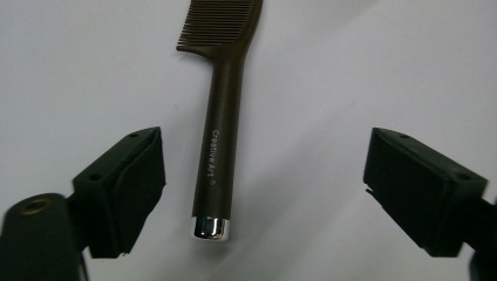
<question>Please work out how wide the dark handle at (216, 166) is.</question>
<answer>I'd put it at 1.7 cm.</answer>
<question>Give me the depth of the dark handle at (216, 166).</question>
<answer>Close to 12.7 cm.</answer>
